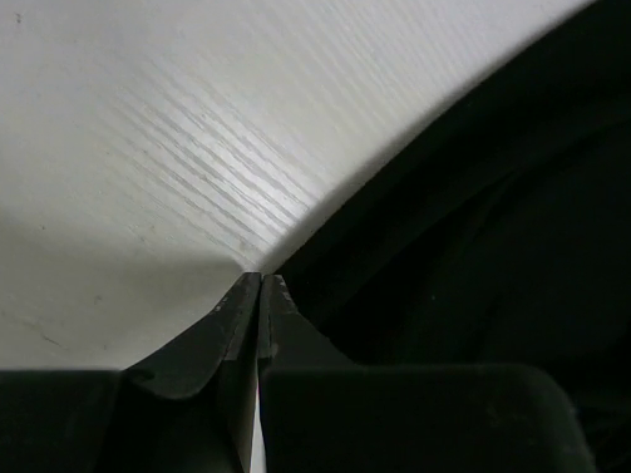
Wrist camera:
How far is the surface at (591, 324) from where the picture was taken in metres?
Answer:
0.265 meters
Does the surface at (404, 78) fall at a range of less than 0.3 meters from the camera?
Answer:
yes
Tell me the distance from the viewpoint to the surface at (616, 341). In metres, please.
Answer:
0.279 meters
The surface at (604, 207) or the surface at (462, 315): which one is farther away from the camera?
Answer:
the surface at (604, 207)
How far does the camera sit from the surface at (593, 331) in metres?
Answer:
0.268 meters
